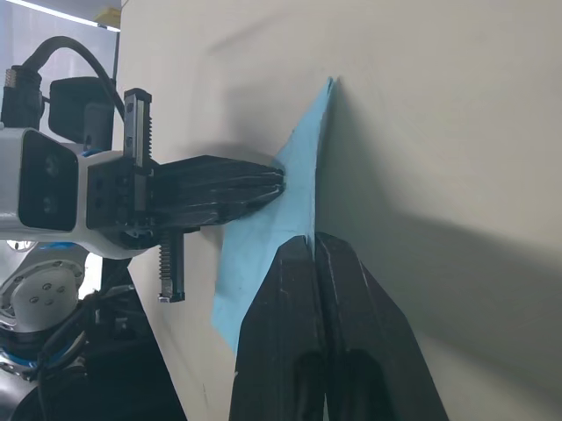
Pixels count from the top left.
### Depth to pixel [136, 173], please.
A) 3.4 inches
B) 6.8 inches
B

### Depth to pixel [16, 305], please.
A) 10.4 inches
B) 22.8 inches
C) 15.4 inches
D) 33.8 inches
A

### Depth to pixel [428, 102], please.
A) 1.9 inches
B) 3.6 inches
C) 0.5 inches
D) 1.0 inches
B

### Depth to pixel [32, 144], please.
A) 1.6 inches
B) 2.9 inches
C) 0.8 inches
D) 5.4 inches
D

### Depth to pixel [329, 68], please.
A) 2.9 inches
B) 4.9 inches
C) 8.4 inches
B

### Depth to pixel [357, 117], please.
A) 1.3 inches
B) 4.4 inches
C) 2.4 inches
B

